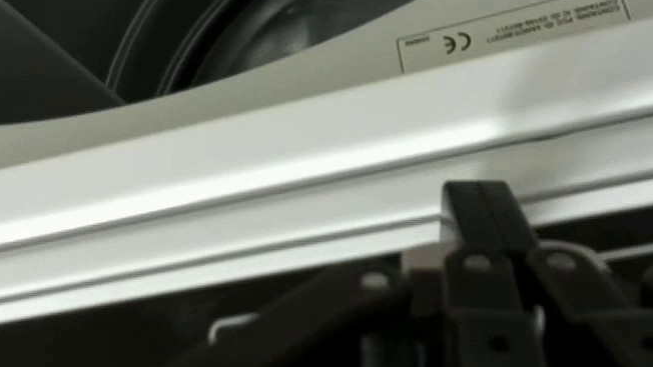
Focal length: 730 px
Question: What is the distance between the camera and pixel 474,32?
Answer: 8.7 inches

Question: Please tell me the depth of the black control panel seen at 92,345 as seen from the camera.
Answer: 7.8 inches

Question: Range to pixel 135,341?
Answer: 7.7 inches

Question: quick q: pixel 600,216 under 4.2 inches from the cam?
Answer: no

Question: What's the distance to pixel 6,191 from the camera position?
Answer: 8.8 inches

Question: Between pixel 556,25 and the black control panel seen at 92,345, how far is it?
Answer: 6.3 inches

